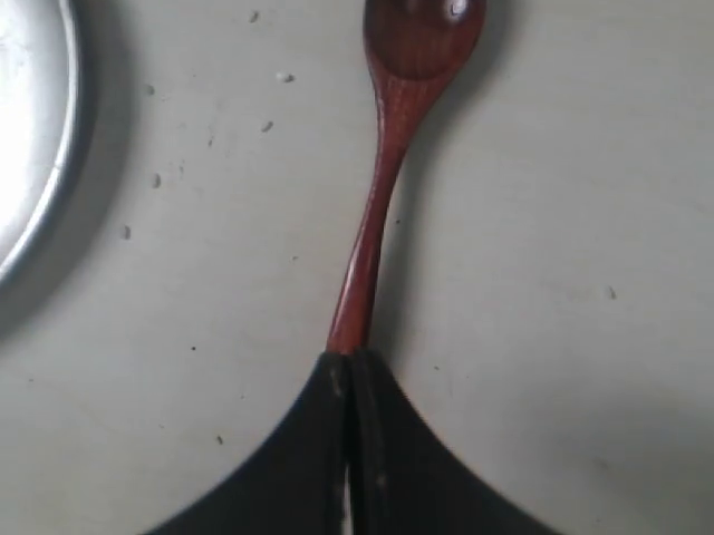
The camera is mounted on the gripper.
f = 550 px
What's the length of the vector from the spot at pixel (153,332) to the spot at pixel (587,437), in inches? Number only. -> 5.9
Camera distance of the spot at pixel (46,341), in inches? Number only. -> 7.6
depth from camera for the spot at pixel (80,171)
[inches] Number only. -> 7.7
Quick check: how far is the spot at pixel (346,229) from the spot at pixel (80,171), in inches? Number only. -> 3.8
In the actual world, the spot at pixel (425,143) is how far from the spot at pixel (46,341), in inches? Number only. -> 5.9
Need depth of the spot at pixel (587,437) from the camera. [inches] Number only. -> 7.1
